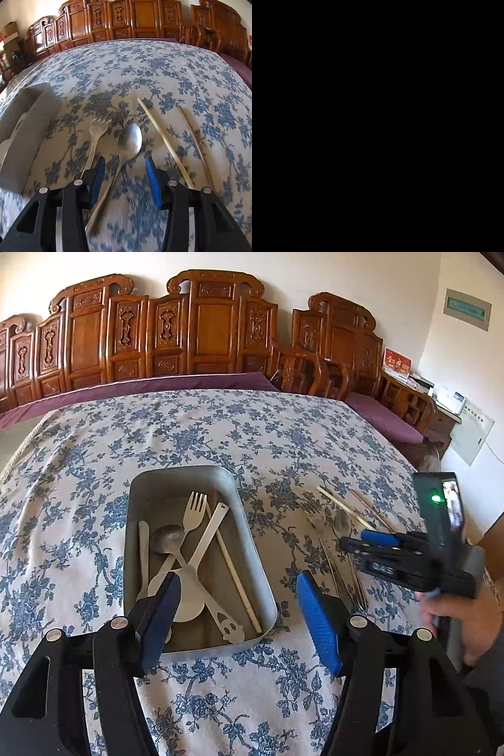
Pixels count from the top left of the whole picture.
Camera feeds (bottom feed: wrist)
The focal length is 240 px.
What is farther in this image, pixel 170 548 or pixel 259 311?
pixel 259 311

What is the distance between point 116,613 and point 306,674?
0.655ft

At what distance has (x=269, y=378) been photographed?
1.178 meters

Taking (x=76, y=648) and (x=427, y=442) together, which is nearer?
(x=76, y=648)

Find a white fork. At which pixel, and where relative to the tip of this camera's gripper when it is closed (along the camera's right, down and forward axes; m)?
(192, 512), offset (-0.067, -0.031, 0.165)

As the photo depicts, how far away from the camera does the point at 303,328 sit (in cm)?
111.7

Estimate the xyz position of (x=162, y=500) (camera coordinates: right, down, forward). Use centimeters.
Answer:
(-11.7, -0.6, 29.8)

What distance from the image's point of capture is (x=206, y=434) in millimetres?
450

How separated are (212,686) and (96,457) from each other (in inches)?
15.91

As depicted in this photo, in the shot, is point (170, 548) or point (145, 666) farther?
point (170, 548)

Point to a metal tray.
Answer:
(134, 500)

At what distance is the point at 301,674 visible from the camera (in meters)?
0.184

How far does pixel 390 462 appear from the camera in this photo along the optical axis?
1.683ft

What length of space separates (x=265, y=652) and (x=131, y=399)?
2.159 ft

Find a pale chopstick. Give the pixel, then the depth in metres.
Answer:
(234, 573), 0.248 metres

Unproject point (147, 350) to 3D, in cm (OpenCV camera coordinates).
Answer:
(-53.2, -82.1, 97.8)

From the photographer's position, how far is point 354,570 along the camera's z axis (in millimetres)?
280

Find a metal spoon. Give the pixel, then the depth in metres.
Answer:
(166, 539), 0.264 metres

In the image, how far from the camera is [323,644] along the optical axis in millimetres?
78

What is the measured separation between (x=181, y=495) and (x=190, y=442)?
158 millimetres

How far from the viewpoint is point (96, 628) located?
17.7 cm
